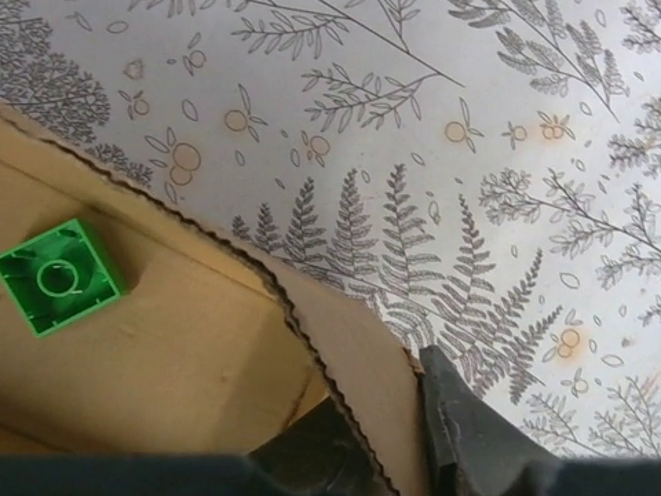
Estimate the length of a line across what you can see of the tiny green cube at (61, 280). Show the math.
True size: about 3.3 cm
Edges: (38, 236), (81, 316)
Size in the image = sqrt((81 - 38)^2 + (316 - 236)^2) = 91 px
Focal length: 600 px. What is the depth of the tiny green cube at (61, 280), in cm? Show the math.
Distance = focal length * true size / size in the image = 600 * 3.3 / 91 = 21.8 cm
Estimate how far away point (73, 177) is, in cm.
21.2
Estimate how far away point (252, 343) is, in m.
0.249
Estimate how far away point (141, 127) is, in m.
0.230
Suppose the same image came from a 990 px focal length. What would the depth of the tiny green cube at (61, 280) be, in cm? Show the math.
Distance = focal length * true size / size in the image = 990 * 3.3 / 91 = 35.9 cm
